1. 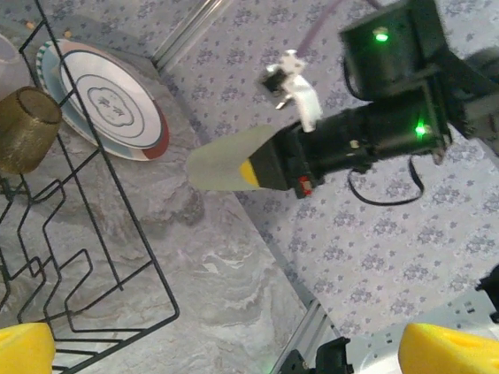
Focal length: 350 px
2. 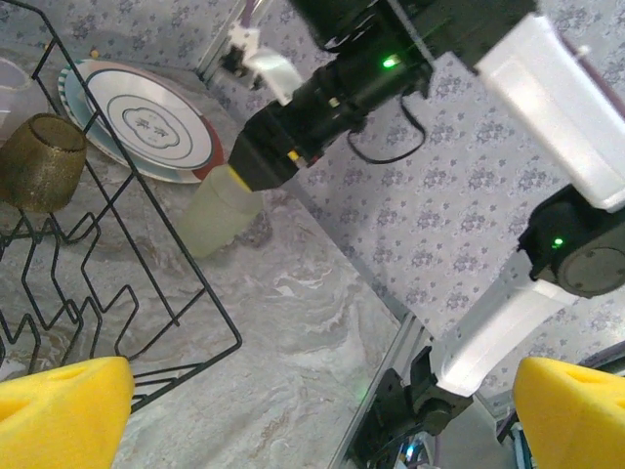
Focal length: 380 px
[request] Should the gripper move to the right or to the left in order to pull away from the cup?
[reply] right
